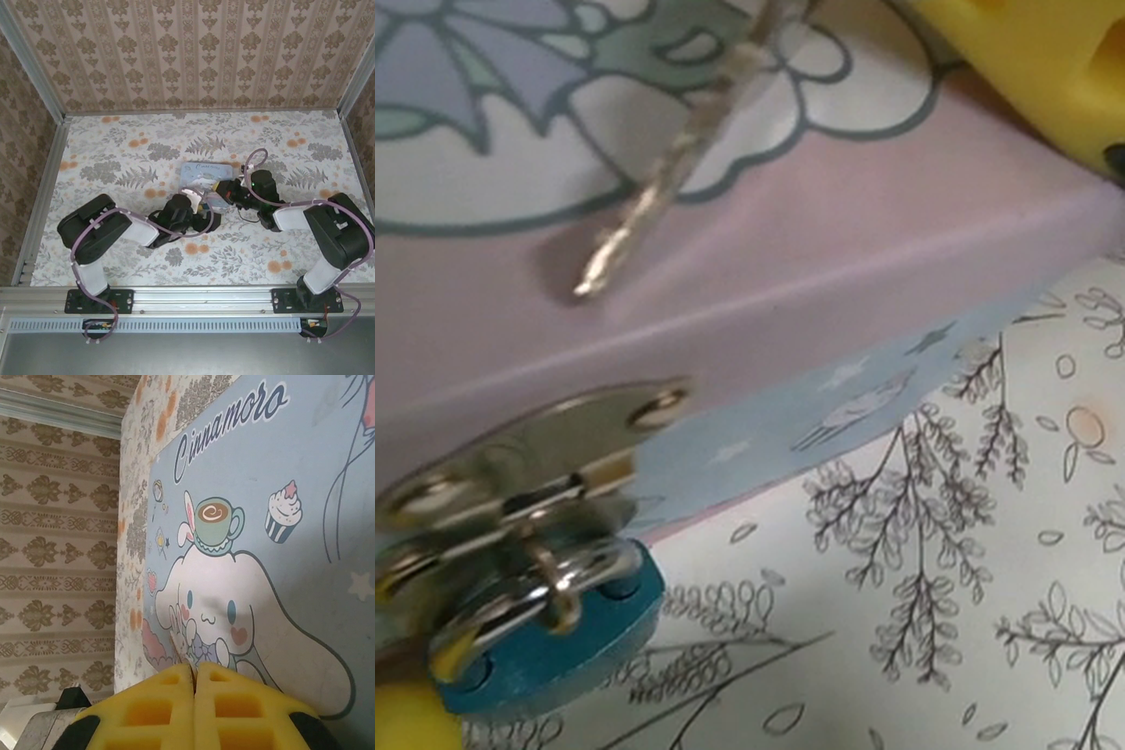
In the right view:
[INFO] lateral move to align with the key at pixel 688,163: 1 cm left
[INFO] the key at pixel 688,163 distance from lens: 5 cm
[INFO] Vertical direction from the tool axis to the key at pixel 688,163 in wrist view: Up
